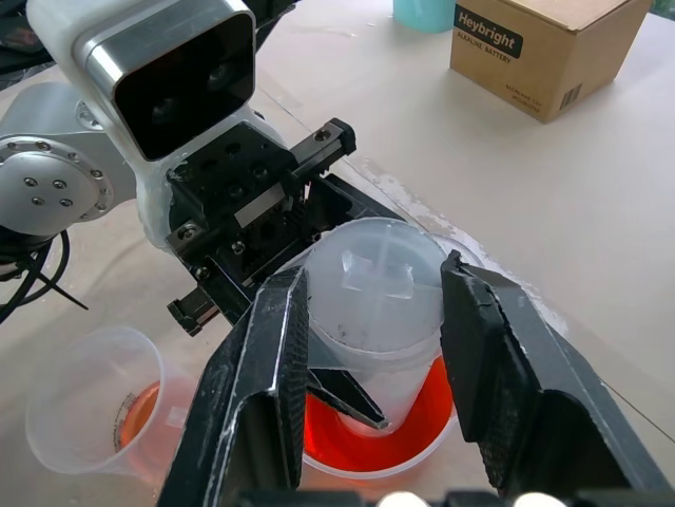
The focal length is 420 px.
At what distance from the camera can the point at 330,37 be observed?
51.2 centimetres

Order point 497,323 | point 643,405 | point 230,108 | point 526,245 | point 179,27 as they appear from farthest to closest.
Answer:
1. point 526,245
2. point 643,405
3. point 230,108
4. point 179,27
5. point 497,323

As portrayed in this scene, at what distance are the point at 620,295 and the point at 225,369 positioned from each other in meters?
0.313

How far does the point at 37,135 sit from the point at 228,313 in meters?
0.121

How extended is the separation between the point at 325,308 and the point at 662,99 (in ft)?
1.428

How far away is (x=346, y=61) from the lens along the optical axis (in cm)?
48.2

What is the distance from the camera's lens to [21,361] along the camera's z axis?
339mm

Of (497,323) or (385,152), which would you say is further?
(385,152)

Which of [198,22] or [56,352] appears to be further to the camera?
[56,352]

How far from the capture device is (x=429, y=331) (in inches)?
4.02

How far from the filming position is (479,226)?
33.7 centimetres

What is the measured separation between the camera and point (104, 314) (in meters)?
0.351

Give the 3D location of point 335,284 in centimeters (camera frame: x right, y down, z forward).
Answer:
(0.1, 0.8, 10.6)

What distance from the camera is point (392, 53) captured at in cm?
47.5

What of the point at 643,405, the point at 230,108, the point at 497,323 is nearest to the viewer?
the point at 497,323

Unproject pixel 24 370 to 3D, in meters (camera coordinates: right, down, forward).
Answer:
(-0.253, 0.096, 0.334)

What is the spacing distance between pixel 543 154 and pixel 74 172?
35.7 cm

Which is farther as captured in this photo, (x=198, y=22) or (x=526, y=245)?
(x=526, y=245)

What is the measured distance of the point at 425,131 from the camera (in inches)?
15.90

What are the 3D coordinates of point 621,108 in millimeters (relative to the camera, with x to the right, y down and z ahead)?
(267, -134, 378)

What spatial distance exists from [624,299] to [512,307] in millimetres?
278

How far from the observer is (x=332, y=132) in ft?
0.500

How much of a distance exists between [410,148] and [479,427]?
0.351 metres
